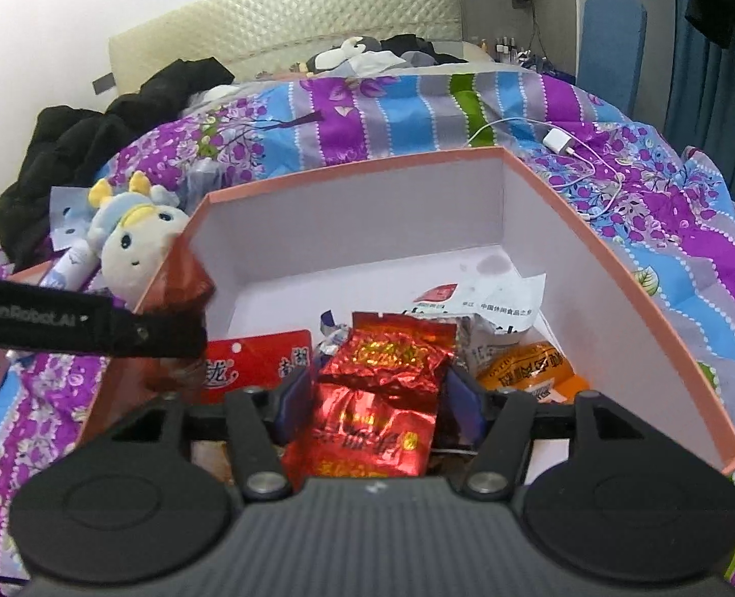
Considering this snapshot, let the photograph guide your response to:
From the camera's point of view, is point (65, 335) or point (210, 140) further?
point (210, 140)

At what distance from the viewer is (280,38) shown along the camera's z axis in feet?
4.798

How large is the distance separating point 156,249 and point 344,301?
0.214 meters

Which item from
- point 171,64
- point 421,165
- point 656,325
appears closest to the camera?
point 656,325

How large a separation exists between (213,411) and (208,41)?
1.971 meters

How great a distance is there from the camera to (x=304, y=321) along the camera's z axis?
0.365m

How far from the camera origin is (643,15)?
80.2 cm

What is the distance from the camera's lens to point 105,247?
37.4 cm

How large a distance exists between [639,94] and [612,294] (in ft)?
6.773

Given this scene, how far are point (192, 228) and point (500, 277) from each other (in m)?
0.301

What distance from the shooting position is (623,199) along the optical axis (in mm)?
412

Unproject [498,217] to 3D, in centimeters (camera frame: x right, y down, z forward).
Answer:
(14.1, -8.6, 38.2)

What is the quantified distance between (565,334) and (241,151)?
54.8cm

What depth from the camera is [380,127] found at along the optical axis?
587 millimetres

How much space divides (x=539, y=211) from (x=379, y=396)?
0.229 m

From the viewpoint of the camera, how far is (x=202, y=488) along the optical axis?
0.171ft

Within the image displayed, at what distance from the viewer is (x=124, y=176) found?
1.785ft

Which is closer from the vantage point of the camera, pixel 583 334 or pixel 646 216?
pixel 583 334

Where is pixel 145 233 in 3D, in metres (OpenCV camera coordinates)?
(-0.248, -0.070, 0.362)

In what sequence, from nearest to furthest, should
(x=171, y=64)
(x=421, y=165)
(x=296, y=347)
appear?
(x=296, y=347) < (x=421, y=165) < (x=171, y=64)

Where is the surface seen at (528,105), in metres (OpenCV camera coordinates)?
(0.298, -0.357, 0.587)

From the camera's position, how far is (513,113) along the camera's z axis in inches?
23.30

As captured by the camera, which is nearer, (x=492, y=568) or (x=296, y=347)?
(x=492, y=568)
